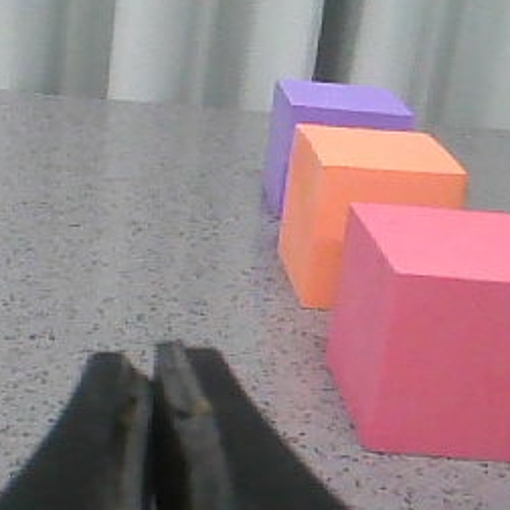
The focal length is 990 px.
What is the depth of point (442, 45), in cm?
75.6
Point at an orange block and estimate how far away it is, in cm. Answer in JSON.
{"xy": [343, 164], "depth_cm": 38.5}
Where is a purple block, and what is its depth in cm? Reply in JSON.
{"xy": [302, 102], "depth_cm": 49.1}
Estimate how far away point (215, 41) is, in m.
0.733
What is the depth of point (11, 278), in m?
0.404
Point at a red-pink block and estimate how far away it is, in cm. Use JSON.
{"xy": [460, 316], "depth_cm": 29.3}
